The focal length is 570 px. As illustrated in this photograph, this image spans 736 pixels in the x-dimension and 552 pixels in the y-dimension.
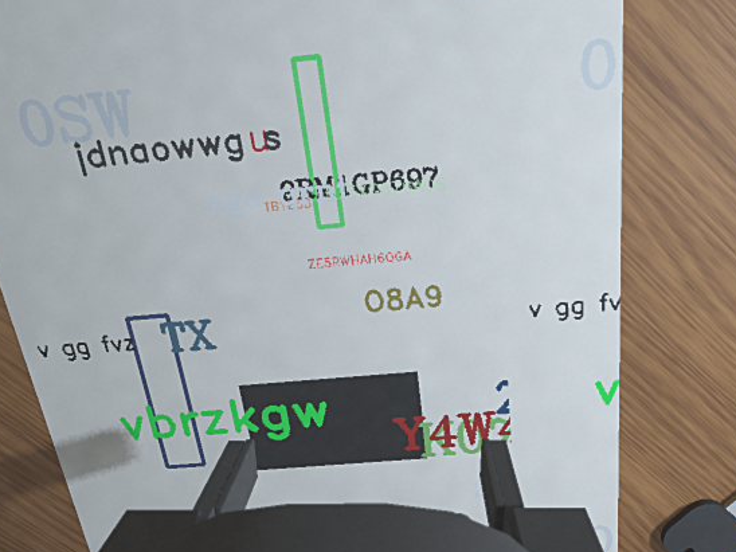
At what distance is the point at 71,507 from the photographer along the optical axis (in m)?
0.233

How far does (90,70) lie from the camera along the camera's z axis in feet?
0.601

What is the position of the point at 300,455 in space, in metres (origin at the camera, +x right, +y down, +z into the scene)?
(-0.025, 0.068, 0.215)

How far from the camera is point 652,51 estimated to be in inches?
6.38

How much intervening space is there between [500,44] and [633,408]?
132 millimetres

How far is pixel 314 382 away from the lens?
0.673 feet

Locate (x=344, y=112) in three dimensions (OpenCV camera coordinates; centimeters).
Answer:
(-0.7, -5.0, 17.8)

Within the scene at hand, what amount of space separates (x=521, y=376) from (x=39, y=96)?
180mm

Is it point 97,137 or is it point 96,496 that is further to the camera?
point 96,496

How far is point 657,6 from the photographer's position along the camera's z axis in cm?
15.9

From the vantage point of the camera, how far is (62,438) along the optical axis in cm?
22.4

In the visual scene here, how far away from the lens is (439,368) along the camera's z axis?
19.8 cm

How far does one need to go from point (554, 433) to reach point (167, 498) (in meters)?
0.150

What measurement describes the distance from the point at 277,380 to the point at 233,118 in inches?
3.55

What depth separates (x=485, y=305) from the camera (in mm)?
190
